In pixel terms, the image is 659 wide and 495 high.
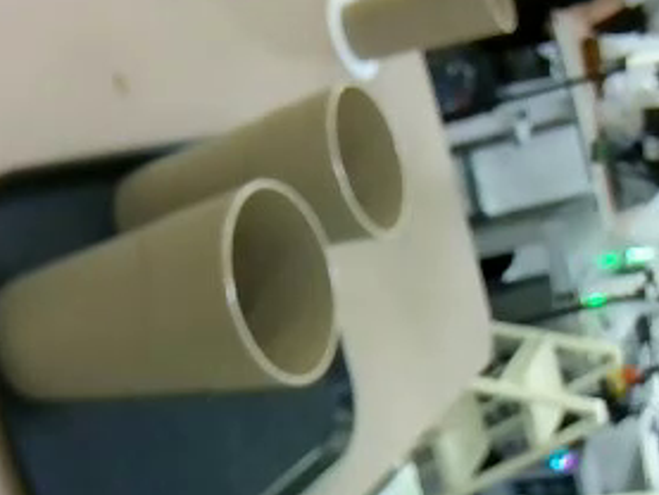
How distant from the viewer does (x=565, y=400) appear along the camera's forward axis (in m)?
1.988

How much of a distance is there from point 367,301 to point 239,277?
0.374 meters

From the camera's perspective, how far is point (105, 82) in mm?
527

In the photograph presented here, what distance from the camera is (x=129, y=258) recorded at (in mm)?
357

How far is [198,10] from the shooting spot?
638 mm

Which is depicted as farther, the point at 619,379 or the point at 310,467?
the point at 619,379

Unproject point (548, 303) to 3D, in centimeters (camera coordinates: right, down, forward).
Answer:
(64.9, 15.8, 250.8)

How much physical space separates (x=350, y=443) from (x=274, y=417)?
11.4 centimetres

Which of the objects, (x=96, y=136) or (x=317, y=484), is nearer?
(x=96, y=136)

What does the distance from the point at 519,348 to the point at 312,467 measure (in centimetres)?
168.7

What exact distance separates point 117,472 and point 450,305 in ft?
1.837

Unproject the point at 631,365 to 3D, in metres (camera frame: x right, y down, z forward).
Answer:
(0.890, 0.332, 2.421)

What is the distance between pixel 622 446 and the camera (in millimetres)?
2534

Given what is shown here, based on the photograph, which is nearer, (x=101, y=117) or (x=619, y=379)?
(x=101, y=117)

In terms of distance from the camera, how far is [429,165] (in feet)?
3.262

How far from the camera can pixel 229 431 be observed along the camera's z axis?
565mm

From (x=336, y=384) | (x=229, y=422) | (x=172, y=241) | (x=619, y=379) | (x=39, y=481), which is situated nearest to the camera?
(x=172, y=241)

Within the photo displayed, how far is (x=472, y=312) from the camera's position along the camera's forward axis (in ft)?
3.331

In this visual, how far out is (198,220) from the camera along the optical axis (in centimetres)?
34.4

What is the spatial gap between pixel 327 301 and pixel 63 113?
21.0 centimetres

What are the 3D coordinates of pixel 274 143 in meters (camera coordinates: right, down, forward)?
(-0.028, -0.053, 0.441)

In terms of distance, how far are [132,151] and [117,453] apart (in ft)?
0.602

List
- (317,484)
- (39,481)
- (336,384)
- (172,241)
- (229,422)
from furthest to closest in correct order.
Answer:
(336,384) → (317,484) → (229,422) → (39,481) → (172,241)
